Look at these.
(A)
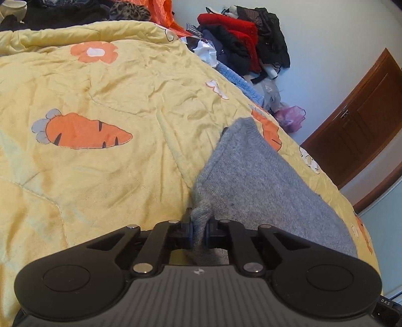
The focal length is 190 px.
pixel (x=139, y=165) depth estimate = 15.9 centimeters
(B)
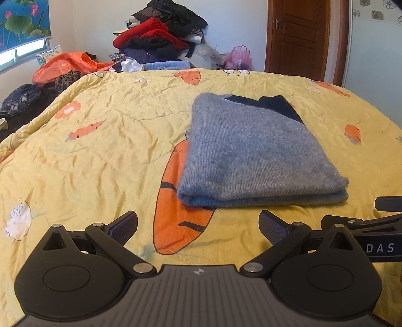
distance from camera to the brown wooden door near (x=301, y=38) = 167.8 centimeters
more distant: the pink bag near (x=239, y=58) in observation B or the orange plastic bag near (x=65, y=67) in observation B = The pink bag
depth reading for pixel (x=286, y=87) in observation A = 182.7 centimeters
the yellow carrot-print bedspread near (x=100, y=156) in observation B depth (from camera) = 26.3 centimeters
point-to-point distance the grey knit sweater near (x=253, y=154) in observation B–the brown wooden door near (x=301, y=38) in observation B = 249.9 centimeters
